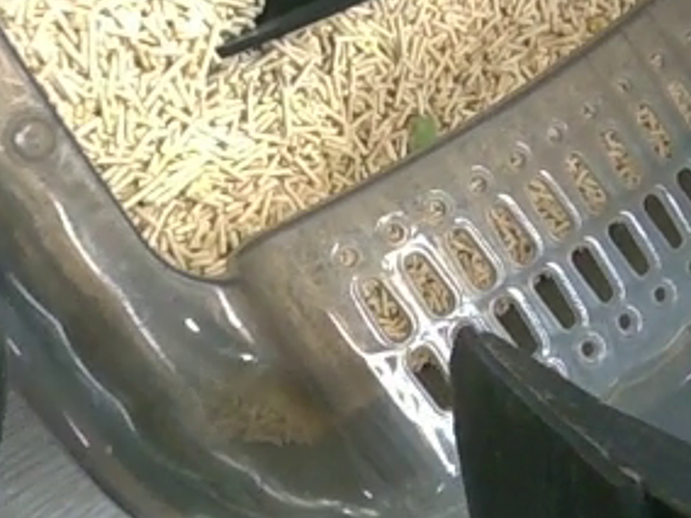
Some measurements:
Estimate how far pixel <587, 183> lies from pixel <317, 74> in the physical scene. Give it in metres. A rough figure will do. 0.07 metres
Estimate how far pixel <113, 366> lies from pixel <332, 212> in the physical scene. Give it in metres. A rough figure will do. 0.05 metres
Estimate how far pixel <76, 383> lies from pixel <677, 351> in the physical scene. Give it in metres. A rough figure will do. 0.12 metres
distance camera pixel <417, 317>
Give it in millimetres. 173 millimetres
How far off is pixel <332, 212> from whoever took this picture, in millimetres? 170 millimetres
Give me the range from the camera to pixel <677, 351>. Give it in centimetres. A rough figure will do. 20 centimetres
